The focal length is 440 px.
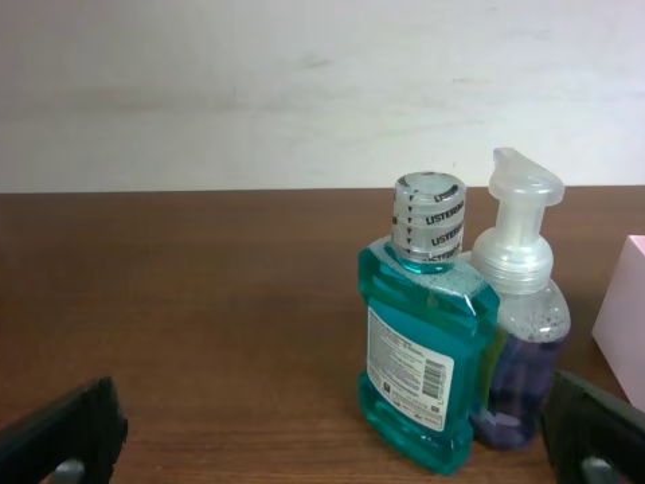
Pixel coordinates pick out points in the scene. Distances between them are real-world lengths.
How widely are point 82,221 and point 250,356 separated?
362 mm

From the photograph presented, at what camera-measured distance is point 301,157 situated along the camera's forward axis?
24.48 inches

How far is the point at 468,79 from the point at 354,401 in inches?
17.36

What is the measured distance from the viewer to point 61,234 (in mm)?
541

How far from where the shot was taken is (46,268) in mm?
474

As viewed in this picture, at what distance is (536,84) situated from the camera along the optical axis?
55.2 centimetres

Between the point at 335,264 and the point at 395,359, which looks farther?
the point at 335,264

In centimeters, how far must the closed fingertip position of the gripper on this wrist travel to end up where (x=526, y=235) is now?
16.8

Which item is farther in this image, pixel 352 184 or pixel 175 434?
pixel 352 184

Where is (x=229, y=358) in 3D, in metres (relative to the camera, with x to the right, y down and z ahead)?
(-0.073, 0.091, 0.345)

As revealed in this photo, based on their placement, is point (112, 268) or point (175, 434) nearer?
point (175, 434)

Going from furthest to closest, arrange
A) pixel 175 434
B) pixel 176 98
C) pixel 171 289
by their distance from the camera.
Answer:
pixel 176 98 > pixel 171 289 > pixel 175 434

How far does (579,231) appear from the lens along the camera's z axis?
498mm

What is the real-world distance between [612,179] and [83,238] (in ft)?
2.33

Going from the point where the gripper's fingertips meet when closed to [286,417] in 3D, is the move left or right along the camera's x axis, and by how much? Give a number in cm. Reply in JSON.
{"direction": "left", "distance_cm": 2.6}

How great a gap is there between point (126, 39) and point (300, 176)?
11.07 inches

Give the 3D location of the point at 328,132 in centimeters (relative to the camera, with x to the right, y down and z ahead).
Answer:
(0.9, -15.1, 60.2)

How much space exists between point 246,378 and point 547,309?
212mm

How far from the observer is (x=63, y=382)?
1.082ft

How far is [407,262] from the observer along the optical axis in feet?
0.66

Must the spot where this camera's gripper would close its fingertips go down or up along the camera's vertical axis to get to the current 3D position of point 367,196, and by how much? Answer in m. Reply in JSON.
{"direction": "up", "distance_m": 0.096}

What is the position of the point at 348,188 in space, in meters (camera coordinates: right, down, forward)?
(0.039, -0.077, 0.633)

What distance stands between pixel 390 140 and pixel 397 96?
0.197ft

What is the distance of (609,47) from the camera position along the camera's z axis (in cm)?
52.5

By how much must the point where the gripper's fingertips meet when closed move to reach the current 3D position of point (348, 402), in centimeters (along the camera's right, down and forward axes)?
(1.6, 7.7, 20.6)

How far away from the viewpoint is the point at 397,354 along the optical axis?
226mm

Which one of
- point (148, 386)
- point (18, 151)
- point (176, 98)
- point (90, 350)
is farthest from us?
point (18, 151)
